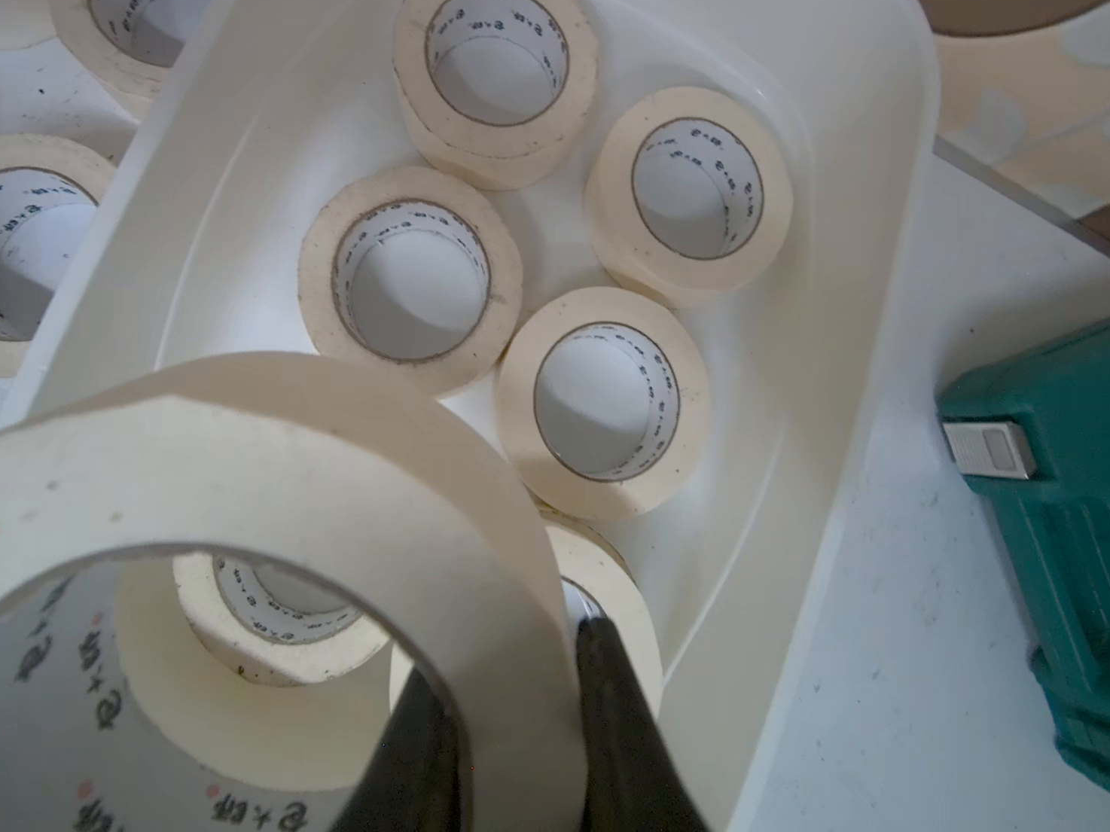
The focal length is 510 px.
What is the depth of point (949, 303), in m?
0.356
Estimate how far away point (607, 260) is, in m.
0.309
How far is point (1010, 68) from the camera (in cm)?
30.6
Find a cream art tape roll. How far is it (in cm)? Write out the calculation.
Location: (496, 49)
Endpoints: (393, 64), (596, 80)
Apparent span = √((596 - 393)² + (80 - 64)²) = 204 px
Actual span ≈ 11.6 cm
Distance = focal length · actual span / apparent span = 510 · 11.6 / 204 = 29.0 cm
